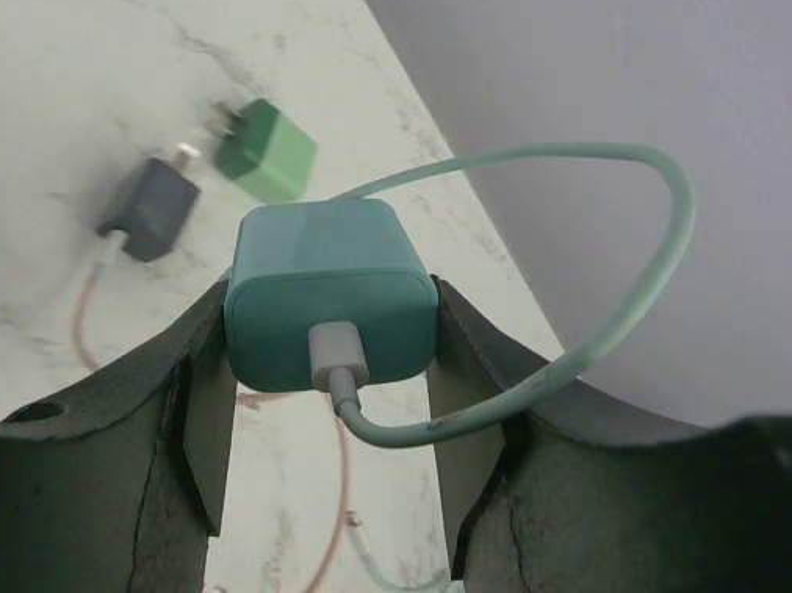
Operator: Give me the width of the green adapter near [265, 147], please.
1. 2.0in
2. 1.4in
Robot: 1. 2.0in
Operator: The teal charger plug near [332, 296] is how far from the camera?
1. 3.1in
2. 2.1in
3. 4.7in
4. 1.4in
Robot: 3. 4.7in
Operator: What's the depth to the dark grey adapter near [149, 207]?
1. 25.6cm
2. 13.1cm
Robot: 1. 25.6cm
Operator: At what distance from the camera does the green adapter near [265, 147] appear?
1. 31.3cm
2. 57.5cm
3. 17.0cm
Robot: 1. 31.3cm
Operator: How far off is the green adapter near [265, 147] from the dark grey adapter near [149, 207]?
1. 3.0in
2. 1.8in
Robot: 1. 3.0in
